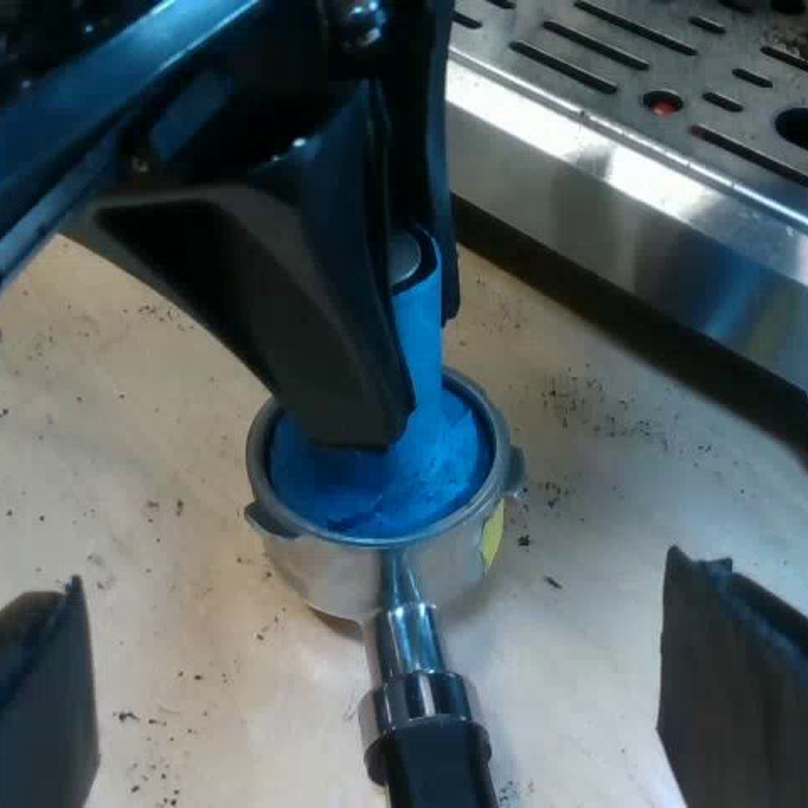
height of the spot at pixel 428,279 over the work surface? 0.087 meters
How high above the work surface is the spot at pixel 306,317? 0.105 meters
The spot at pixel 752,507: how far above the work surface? 0.000 meters
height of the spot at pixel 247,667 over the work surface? 0.000 meters
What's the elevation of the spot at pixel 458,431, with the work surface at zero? 0.043 meters
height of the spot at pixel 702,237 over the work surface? 0.049 meters
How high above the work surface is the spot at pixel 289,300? 0.109 meters
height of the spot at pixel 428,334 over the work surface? 0.076 meters
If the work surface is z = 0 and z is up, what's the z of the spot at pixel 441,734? 0.024 meters
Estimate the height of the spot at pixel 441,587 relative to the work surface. 0.018 meters
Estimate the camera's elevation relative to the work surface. 0.223 meters
